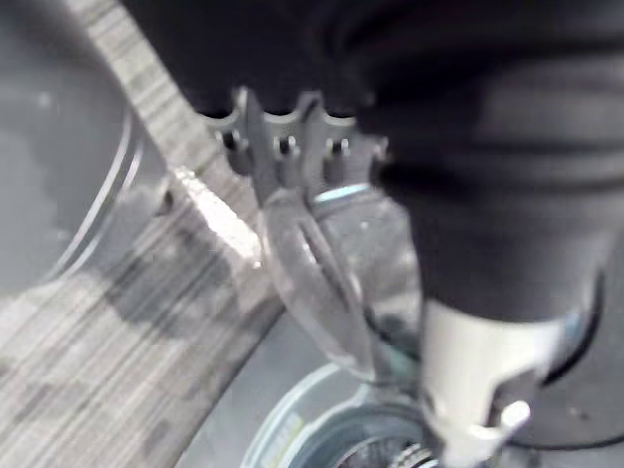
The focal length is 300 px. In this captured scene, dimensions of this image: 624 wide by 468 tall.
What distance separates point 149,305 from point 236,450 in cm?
30.8

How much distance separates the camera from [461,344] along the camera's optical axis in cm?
6.1

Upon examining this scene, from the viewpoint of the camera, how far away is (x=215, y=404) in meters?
0.657

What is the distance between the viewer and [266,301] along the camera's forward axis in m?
0.709

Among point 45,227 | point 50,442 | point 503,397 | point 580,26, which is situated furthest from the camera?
point 50,442

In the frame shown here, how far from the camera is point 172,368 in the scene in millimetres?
603

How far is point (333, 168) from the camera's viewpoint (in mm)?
152

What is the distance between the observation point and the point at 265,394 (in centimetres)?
56.8

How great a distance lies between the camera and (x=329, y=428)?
45.4 cm

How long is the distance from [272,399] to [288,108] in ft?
1.833

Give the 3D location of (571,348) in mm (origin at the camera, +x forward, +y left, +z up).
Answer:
(205, -185, -82)

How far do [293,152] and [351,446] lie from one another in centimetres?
48.7

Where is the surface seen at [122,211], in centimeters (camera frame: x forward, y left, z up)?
(13.9, 8.6, 1.0)

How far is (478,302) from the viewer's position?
0.182 ft

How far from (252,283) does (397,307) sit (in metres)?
0.447

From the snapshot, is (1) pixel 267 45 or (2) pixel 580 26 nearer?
(2) pixel 580 26

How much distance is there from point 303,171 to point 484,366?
9.39 inches

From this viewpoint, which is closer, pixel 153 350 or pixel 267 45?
pixel 267 45

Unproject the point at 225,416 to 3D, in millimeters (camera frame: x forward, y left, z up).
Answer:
(597, 174, -369)

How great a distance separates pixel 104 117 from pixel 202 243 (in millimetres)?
525

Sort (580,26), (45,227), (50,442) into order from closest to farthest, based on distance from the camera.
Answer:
(580,26)
(45,227)
(50,442)

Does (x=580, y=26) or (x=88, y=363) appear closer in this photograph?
(x=580, y=26)

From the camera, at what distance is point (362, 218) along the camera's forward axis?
274 mm
